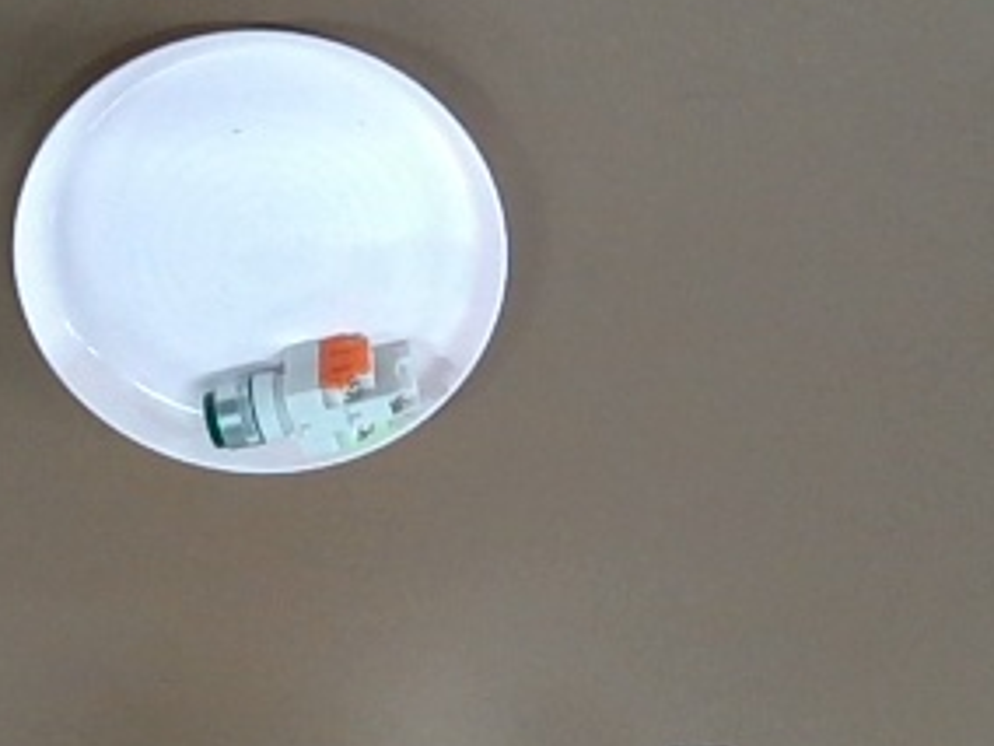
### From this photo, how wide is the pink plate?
About 18.6 centimeters

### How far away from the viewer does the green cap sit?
About 52.0 centimeters

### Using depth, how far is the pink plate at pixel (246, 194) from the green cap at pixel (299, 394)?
About 7.9 centimeters

